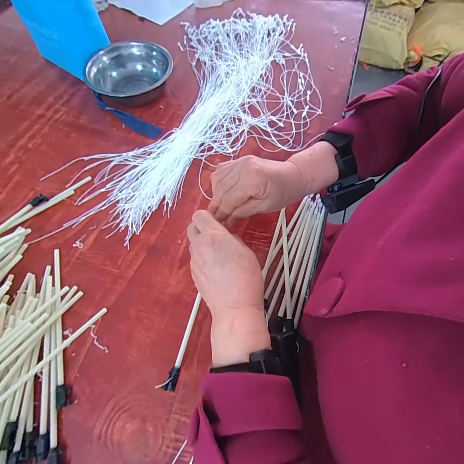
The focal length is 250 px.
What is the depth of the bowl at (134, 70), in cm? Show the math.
Edge pixels: (84, 72), (171, 72)
Actual size: about 17.5 cm
Size in the image = 171 - 84 = 87 px
Distance from the camera = focal length * actual size / size in the image = 250 * 17.5 / 87 = 50.3 cm
